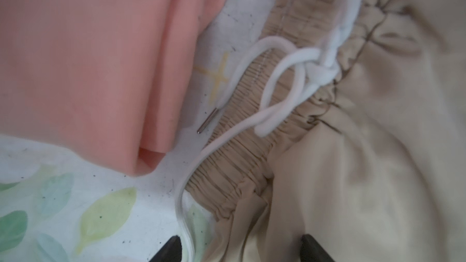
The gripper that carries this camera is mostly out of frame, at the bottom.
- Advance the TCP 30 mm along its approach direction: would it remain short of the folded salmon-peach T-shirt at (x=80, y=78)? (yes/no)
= No
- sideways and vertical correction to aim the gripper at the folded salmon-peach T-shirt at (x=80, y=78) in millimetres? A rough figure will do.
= 67 to the left / 79 up
